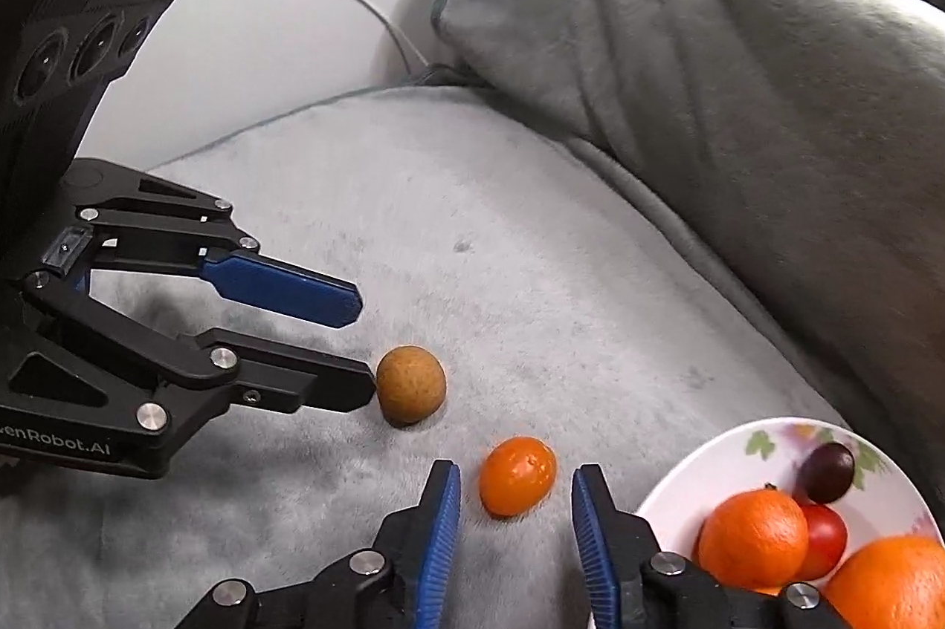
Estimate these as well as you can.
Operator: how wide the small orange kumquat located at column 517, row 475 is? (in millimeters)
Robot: 30 mm.
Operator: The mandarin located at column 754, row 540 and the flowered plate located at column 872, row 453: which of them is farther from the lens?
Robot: The flowered plate.
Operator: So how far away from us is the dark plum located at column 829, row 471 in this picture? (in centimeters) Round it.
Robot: 13 cm.
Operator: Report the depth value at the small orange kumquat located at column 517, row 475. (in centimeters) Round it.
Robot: 15 cm.
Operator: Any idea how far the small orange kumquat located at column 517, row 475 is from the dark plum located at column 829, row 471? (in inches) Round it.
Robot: 5 in.
